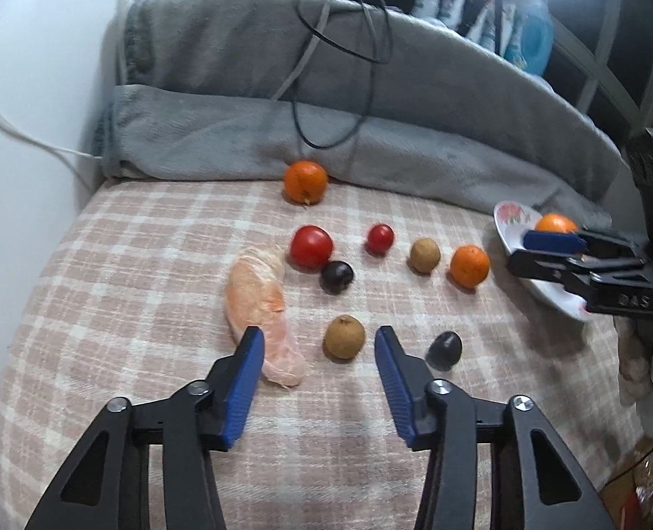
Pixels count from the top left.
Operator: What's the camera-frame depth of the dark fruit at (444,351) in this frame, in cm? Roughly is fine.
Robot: 17 centimetres
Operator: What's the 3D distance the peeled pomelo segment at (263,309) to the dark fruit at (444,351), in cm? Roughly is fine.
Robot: 12 centimetres
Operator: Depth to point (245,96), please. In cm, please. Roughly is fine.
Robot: 27 centimetres
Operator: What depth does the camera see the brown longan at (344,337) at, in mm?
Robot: 163 millimetres
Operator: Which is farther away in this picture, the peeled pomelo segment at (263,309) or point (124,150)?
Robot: Point (124,150)
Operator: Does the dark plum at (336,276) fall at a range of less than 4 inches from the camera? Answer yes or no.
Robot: No
